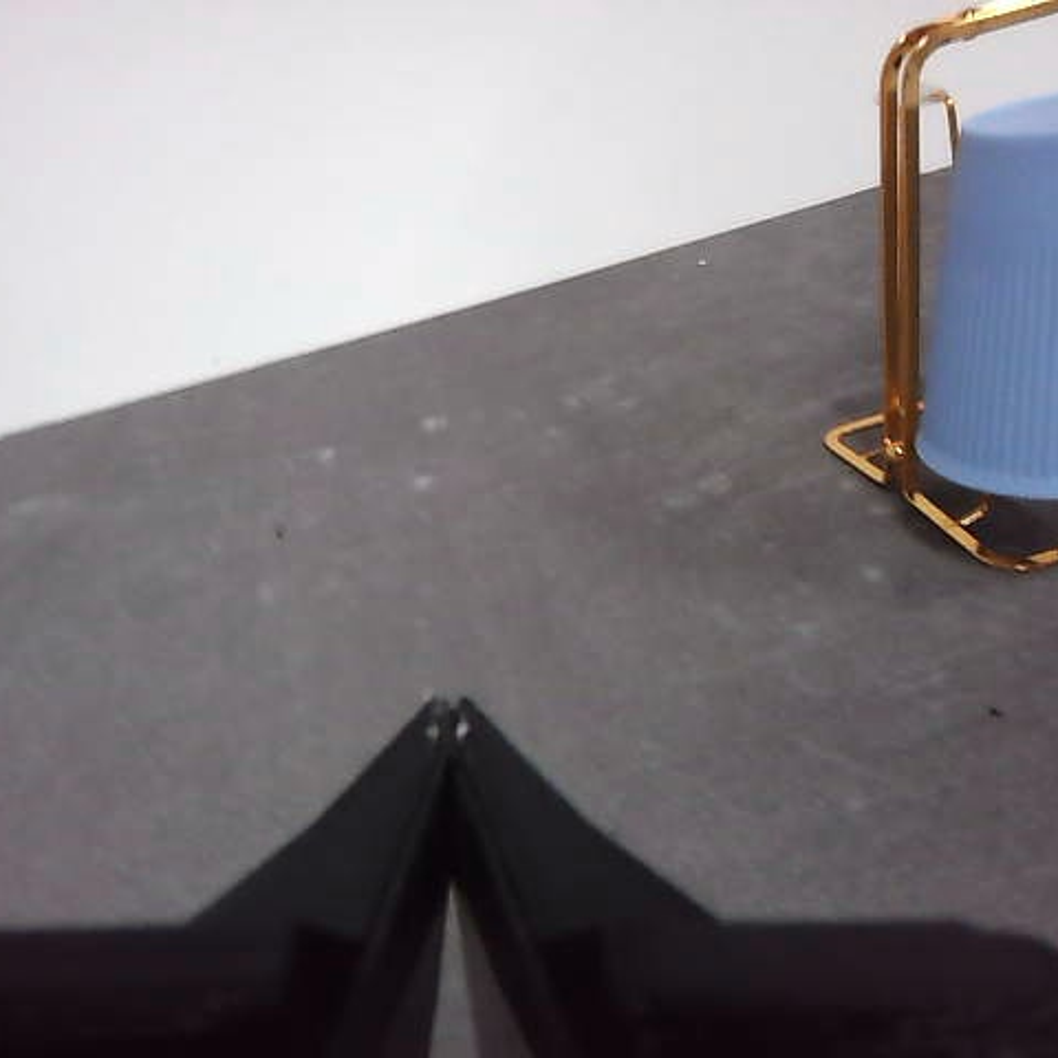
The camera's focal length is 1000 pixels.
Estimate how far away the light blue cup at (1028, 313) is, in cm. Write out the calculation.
Physical size ≈ 11.8 cm
Edge pixels: (1028, 100), (1028, 497)
Size in pixels = 497 − 100 = 397 px
Depth = focal length × physical size ÷ size in pixels = 1000 × 11.8 ÷ 397 = 29.7 cm
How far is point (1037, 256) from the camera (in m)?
0.289
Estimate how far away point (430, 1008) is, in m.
0.115
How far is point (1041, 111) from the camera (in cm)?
28.9
